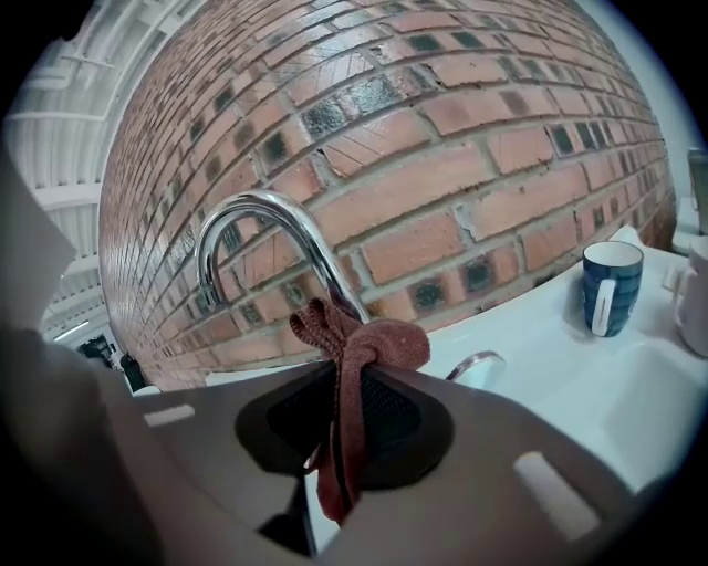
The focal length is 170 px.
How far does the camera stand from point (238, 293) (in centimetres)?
24.5

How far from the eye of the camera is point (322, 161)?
16.8cm

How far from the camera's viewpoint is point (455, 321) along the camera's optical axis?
0.628ft

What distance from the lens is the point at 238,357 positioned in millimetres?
297

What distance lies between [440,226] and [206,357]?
584mm

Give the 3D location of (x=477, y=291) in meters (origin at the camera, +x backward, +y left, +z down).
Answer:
(-0.176, -0.151, 0.014)

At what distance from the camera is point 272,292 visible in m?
0.230

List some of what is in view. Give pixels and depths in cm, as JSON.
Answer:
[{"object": "cloth", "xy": [351, 381], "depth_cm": 9.6}, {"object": "faucet spout", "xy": [311, 242], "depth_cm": 11.7}]

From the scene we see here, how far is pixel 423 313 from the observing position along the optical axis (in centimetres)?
19.7

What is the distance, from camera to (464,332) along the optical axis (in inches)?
7.14

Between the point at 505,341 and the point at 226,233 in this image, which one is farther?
the point at 226,233

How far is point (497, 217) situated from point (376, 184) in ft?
0.472

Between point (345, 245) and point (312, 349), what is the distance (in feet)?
0.551

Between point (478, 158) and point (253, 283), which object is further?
point (253, 283)

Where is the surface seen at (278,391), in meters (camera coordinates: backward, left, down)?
(-0.062, 0.033, 0.049)

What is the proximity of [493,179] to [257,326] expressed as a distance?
1.294ft

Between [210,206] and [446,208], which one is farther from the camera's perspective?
[210,206]

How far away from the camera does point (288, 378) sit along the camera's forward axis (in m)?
0.074
